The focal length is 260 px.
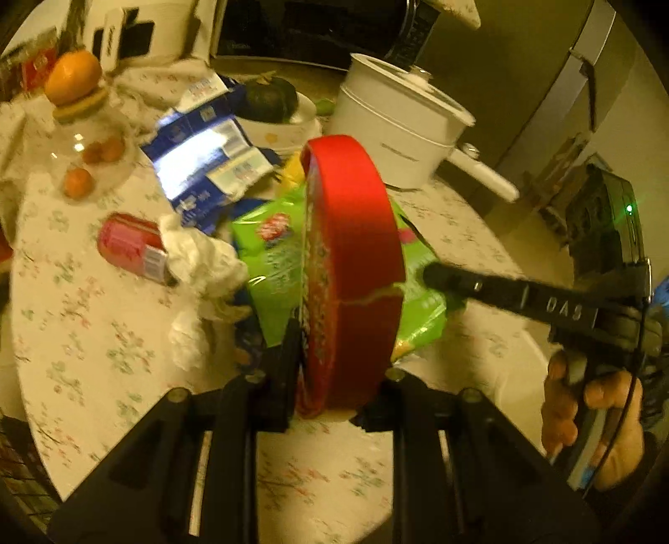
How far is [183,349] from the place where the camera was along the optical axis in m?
0.168

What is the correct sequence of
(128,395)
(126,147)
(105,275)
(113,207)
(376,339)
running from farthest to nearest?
1. (126,147)
2. (113,207)
3. (105,275)
4. (128,395)
5. (376,339)

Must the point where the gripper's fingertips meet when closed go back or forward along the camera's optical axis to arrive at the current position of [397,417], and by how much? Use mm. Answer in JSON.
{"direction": "back", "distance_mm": 65}

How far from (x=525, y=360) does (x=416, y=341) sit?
48.4 cm

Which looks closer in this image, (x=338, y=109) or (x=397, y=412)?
(x=397, y=412)

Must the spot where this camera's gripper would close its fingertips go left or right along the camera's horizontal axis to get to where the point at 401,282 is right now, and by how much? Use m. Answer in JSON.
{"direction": "right", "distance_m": 0.019}

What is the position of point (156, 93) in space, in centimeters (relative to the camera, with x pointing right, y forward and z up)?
(-29.3, 30.3, 29.8)

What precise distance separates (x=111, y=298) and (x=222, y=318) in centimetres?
12.4

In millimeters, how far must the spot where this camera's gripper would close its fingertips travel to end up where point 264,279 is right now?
84

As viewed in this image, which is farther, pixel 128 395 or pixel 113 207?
pixel 113 207

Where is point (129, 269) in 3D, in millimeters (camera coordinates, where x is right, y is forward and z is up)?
(-173, 182, -5)

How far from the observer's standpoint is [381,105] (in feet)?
1.004

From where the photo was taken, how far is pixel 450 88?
54.1 centimetres

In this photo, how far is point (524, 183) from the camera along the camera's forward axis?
0.528 metres

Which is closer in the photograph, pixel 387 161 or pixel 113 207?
pixel 113 207

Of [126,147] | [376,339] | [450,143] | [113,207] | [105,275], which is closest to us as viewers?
[376,339]

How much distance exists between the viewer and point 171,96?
1.066 feet

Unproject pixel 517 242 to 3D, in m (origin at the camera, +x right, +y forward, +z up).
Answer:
(1.154, 1.214, 0.126)

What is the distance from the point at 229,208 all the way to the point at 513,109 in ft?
2.184

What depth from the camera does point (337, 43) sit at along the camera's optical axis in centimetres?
35.0

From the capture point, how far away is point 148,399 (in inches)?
5.82

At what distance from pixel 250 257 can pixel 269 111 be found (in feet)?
0.688

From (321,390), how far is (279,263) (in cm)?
14.1

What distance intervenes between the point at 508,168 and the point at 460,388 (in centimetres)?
54.4

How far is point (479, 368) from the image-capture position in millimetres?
262

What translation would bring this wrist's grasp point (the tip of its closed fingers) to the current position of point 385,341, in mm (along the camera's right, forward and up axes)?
(16, -69, 15)

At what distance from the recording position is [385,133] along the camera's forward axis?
13.03 inches
